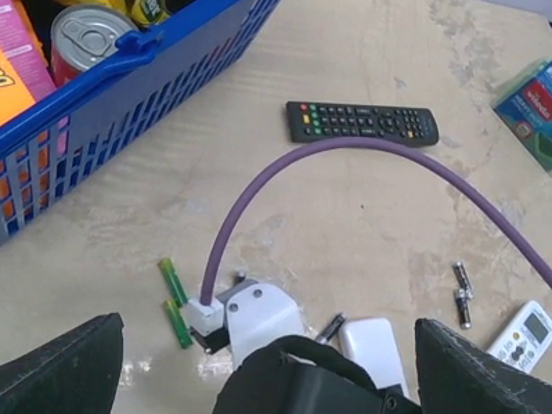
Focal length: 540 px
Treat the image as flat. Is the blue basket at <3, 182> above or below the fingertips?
In the image, the blue basket at <3, 182> is above the fingertips.
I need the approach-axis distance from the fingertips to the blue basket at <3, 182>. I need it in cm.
About 15.9 cm, forward only.
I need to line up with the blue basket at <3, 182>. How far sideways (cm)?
It's 16.5 cm left.
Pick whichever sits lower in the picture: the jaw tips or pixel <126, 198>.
The jaw tips are lower in the picture.
